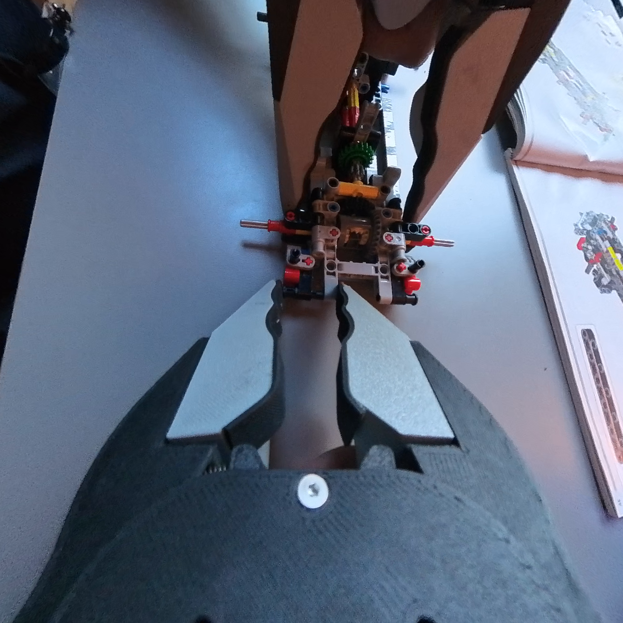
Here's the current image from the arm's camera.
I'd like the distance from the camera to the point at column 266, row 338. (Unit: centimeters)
9.4 cm

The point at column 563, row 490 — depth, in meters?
0.160 m

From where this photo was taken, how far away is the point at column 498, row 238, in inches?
8.0 in

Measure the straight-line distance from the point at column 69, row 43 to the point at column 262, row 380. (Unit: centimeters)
25.7 cm

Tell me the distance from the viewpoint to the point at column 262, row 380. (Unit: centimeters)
7.8 cm

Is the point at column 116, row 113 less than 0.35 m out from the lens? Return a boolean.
true

